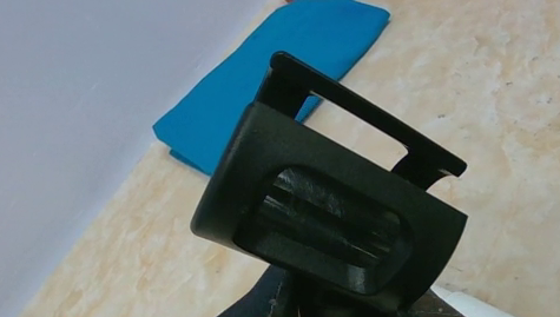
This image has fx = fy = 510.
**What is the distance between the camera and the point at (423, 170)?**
Roughly 99 mm from the viewpoint.

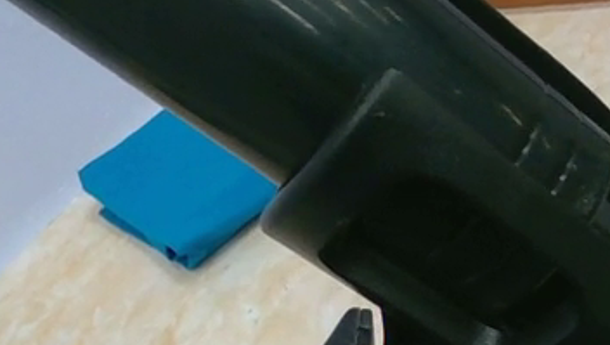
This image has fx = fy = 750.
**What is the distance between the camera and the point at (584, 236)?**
Roughly 85 mm from the viewpoint.

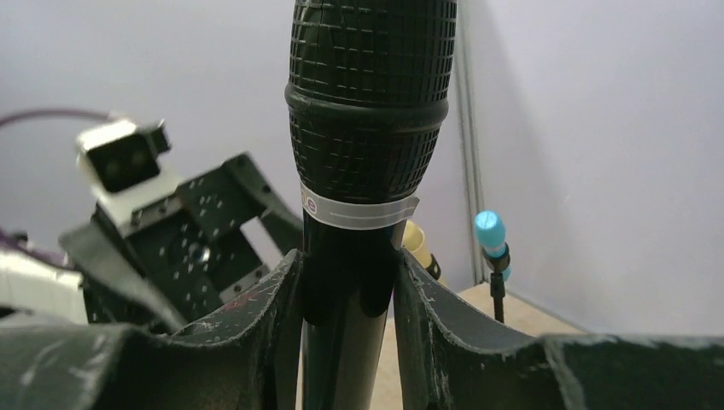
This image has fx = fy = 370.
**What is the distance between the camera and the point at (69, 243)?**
Roughly 223 mm from the viewpoint.

